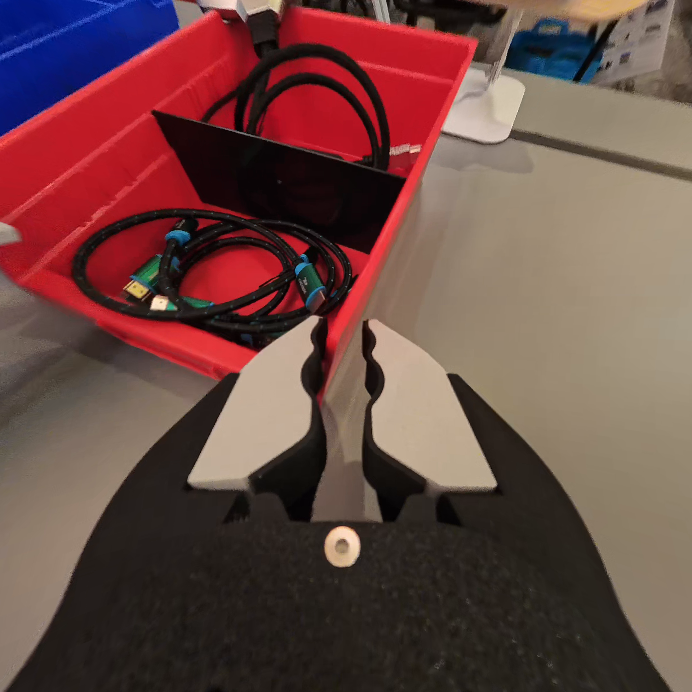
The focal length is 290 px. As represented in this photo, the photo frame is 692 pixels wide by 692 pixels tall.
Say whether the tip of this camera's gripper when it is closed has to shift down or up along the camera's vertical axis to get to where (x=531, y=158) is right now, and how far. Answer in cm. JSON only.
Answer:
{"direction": "up", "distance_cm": 20.4}

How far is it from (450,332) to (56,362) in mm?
291

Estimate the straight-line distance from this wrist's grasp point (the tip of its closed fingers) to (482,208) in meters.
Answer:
0.239

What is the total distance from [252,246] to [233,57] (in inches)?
6.71

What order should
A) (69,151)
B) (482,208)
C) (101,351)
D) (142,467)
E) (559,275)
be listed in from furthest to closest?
(482,208) > (559,275) > (101,351) > (69,151) > (142,467)

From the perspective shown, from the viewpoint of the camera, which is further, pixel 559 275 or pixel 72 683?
pixel 559 275

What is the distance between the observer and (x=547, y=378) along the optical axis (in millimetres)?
212

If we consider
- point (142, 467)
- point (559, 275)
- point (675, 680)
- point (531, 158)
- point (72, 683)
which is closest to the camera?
point (72, 683)

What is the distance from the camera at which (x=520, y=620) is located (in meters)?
0.042

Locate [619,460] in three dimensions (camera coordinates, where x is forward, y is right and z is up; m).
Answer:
(0.188, 0.176, -0.074)

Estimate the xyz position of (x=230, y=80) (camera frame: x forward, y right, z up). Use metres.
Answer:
(0.262, -0.104, 0.240)

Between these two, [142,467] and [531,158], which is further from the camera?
[531,158]

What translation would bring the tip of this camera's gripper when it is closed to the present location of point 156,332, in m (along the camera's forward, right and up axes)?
(0.015, -0.102, -0.003)

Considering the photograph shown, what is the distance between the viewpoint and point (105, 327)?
17.5 centimetres

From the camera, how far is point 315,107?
11.39 inches

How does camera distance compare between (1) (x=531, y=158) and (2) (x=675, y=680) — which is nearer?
(2) (x=675, y=680)

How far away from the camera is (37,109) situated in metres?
0.220

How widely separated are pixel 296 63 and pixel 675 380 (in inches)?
15.90

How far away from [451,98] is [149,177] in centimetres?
22.2

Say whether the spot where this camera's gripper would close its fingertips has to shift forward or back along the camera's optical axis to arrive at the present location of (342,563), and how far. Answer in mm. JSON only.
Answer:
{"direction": "back", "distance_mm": 90}

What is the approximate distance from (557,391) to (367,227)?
184mm

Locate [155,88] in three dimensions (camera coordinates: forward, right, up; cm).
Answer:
(21.2, -13.9, 18.8)

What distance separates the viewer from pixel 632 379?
0.213 metres

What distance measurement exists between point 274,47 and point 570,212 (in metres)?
0.311

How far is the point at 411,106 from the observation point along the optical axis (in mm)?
261

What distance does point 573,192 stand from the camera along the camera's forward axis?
30.6 cm

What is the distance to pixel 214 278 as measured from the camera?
9.36 inches
